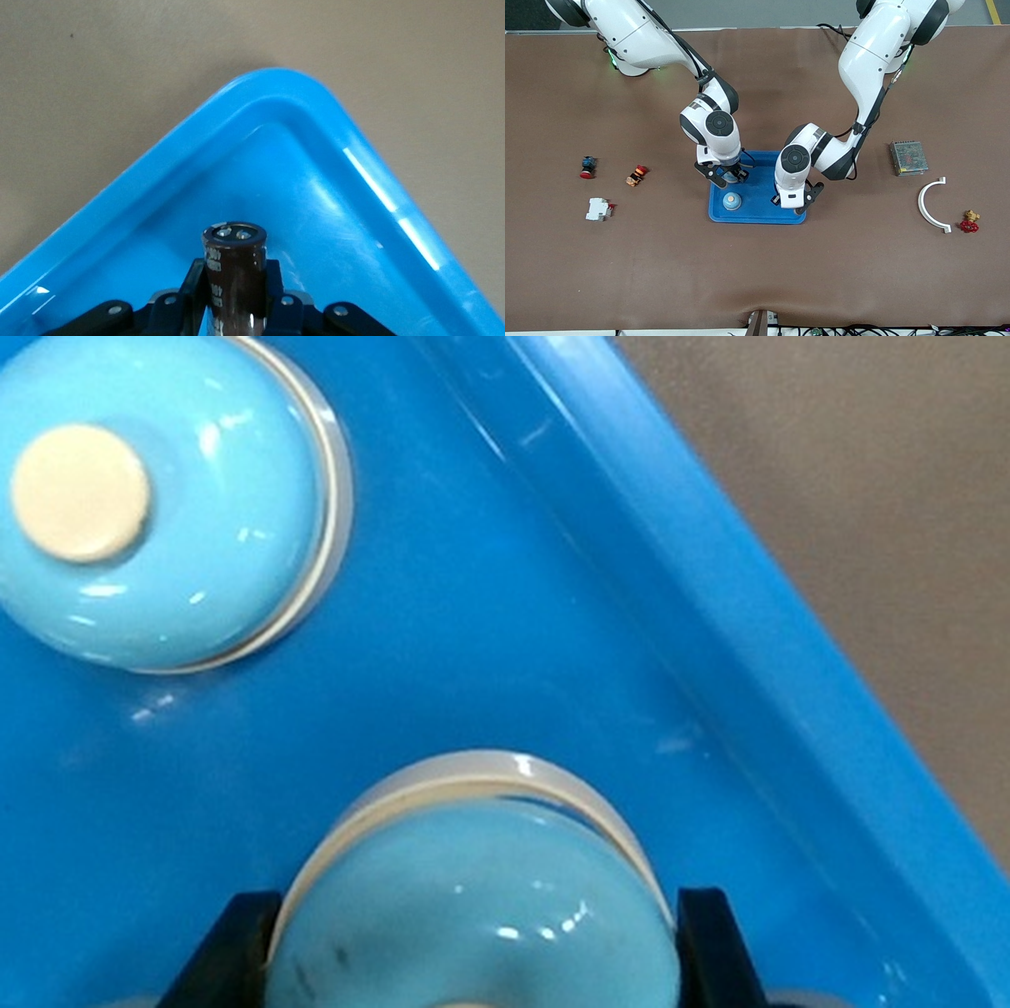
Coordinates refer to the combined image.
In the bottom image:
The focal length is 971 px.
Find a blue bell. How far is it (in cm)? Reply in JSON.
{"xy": [475, 971], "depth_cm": 11.9}
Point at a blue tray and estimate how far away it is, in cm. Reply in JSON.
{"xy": [735, 599], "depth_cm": 15.2}
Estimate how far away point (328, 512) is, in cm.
16.1
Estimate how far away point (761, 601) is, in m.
0.15
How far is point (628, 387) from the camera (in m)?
0.15
